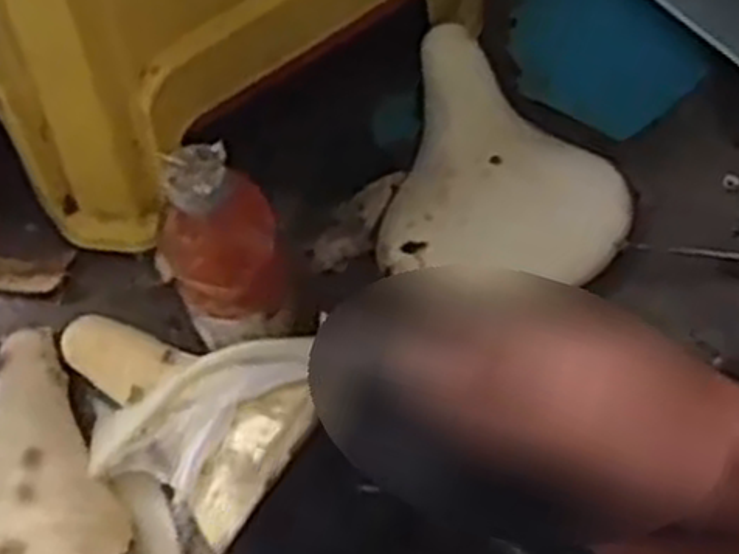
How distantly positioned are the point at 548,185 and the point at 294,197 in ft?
0.589

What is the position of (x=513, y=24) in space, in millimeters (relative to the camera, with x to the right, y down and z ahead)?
(112, -198, 913)

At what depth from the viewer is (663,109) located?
0.882 meters

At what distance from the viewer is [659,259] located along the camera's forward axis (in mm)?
834

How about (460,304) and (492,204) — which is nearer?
(460,304)

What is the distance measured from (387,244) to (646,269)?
0.185 meters

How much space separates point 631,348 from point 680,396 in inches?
0.97

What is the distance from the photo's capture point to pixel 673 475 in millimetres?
354

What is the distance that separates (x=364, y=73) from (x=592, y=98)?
184mm

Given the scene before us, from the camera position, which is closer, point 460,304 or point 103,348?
point 460,304

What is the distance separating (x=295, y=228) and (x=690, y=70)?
323 millimetres

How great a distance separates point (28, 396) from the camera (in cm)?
77.7

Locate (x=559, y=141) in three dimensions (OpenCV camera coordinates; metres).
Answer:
(0.136, -0.096, 0.836)

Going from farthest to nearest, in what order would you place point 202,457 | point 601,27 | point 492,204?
point 601,27 > point 492,204 > point 202,457

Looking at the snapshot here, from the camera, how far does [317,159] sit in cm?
83.4

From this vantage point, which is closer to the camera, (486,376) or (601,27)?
(486,376)

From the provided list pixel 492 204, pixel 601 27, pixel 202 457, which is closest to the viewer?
pixel 202 457

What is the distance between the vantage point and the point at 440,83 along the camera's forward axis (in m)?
0.829

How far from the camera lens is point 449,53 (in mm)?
830

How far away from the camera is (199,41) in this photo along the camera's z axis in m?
0.722

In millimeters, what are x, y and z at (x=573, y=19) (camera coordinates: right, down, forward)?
(157, -198, 895)

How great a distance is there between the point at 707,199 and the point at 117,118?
1.412 ft

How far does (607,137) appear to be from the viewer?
0.876 meters
